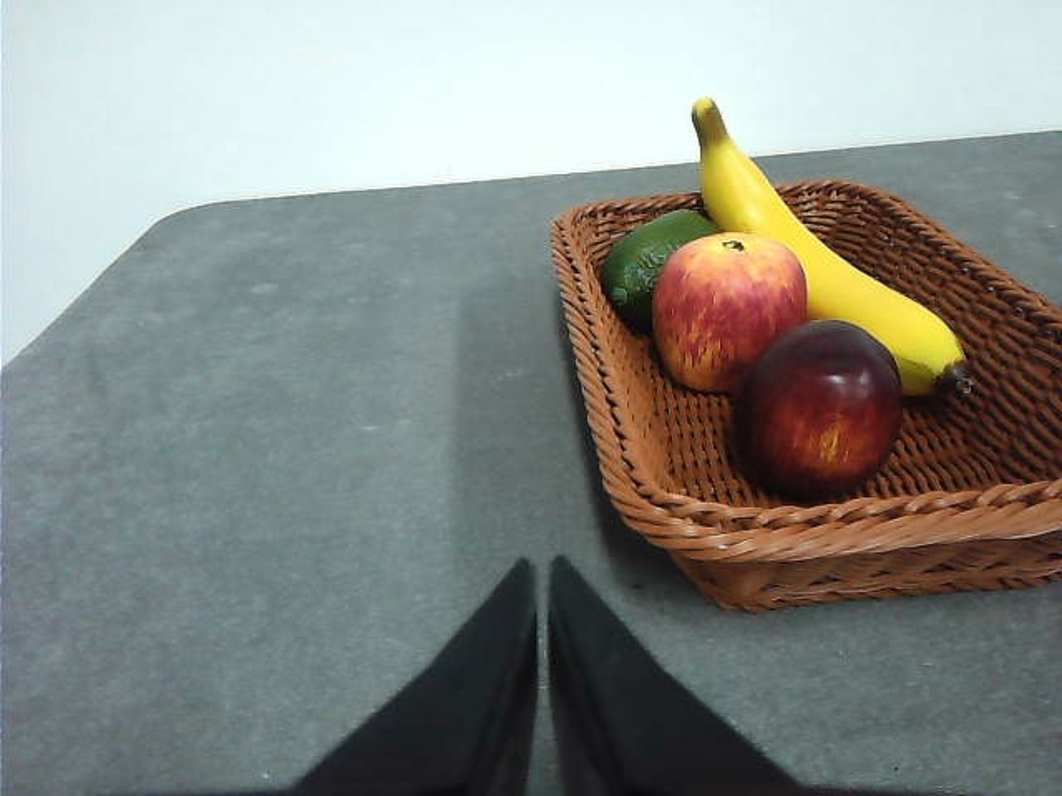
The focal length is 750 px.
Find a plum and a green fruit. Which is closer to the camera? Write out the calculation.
Plum: at (817, 410), depth ≈ 26.4 cm
Green fruit: at (651, 259), depth ≈ 38.4 cm
Depths: 26.4 < 38.4
Closer to the camera: plum
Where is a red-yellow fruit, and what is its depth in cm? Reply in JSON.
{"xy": [729, 309], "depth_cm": 32.1}
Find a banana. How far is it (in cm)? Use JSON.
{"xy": [813, 267], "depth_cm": 36.6}
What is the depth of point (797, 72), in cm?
68.0
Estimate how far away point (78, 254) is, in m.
0.708
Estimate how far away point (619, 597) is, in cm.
26.9
